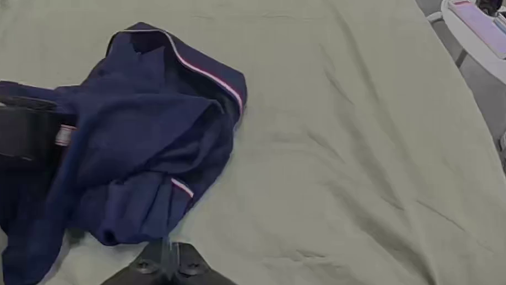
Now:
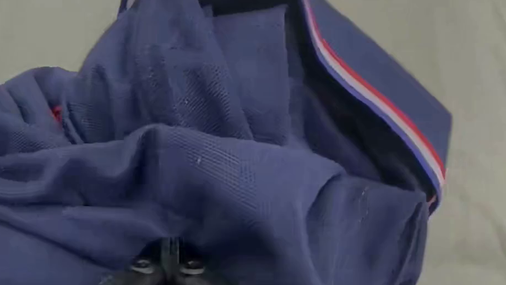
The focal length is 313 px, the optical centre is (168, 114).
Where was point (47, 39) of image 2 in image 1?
[67, 76]
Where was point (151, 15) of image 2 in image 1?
[120, 54]
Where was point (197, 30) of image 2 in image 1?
[137, 56]
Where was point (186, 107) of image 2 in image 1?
[134, 79]
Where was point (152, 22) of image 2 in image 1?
[121, 56]
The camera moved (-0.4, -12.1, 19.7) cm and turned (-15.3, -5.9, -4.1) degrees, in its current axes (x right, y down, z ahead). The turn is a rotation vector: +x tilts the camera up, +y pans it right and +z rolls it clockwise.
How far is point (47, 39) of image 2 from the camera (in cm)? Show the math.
Match in image 1: (67, 76)
Lens distortion: too large to triangulate
Depth by eye ≈ 21.5 cm
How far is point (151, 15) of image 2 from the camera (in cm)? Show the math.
Match in image 1: (120, 54)
Lens distortion: small
Without the rotation = (120, 54) rotated by (15.3, 5.9, 4.1) degrees = (158, -41)
Disparity in y = -41 - 15 = -56 px
Pixels from centre = -41 - 114 = -155 px
Depth = (focal length * move down - pixels from centre * move ahead) / disparity = (313 * (-12.1) - (-155) * 19.7) / (-56) = (-3787.3 - (-3053.5)) / (-56) = -733.8 / (-56) = 13.1 cm
